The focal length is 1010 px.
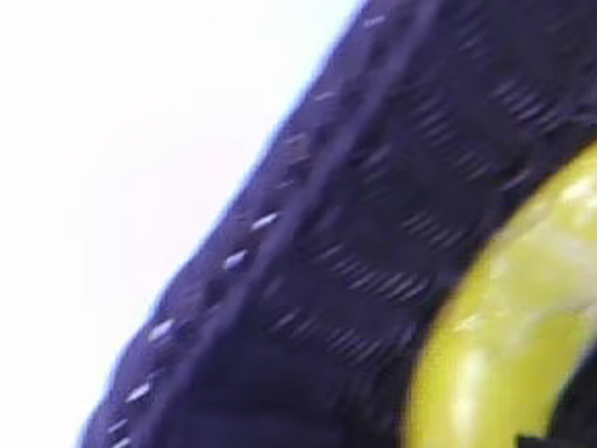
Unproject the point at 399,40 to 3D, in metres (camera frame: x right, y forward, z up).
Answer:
(0.022, 0.228, 0.040)

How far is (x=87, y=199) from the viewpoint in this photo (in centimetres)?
34.2

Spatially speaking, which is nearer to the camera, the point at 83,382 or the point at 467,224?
the point at 467,224

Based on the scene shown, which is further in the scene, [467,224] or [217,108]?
[217,108]

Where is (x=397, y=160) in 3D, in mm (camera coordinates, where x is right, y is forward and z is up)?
(23, 241, 15)

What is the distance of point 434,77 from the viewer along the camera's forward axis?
0.238m

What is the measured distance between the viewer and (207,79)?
338 millimetres

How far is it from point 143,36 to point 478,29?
0.144m

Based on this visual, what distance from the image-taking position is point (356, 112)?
22.7 centimetres

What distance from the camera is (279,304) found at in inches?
9.13

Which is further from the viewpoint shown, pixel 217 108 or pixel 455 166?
pixel 217 108

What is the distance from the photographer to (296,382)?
249 mm

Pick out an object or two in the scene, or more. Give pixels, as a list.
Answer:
- banana (567, 275)

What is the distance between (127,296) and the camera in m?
0.334

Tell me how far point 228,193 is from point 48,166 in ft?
0.222

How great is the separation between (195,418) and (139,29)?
0.554 feet

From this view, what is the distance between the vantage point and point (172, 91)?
34.1 centimetres

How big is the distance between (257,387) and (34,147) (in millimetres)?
154
